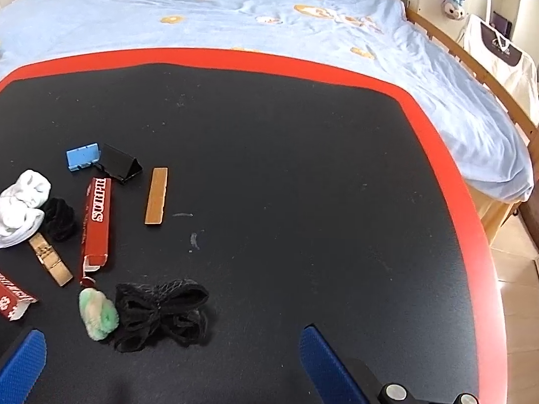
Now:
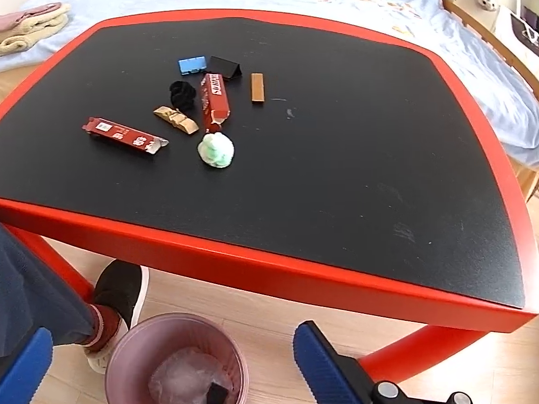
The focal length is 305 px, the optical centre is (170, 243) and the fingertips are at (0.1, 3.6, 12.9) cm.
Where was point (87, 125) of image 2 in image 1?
out of view
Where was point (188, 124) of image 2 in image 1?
[60, 271]
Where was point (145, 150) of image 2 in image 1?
[8, 318]
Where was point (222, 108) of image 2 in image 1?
[97, 250]
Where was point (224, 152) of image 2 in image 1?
[99, 319]
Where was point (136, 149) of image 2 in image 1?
[1, 314]
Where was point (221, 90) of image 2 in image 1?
[103, 213]
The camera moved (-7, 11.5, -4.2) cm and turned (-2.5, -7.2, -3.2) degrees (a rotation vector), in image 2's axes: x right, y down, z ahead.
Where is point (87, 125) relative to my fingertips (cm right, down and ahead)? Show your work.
Same point in image 1: out of view, so can't triangulate
Depth by eye ≈ 28.4 cm
Right of the camera ≈ -8.3 cm
Down from the camera ≈ -11.9 cm
Offset = (right, down, depth) - fingertips = (-8.3, -11.9, 28.4) - (0.1, 3.6, 12.9) = (-8.4, -15.5, 15.5) cm
Between the fingers? no
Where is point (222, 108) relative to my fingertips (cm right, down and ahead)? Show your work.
Same point in image 1: (97, 250)
Lens distortion: too large to triangulate
Depth by eye ≈ 25.4 cm
Right of the camera ≈ 4.7 cm
Down from the camera ≈ -12.3 cm
Offset = (right, down, depth) - fingertips = (4.7, -12.3, 25.4) - (0.1, 3.6, 12.9) = (4.6, -15.9, 12.5) cm
Between the fingers? no
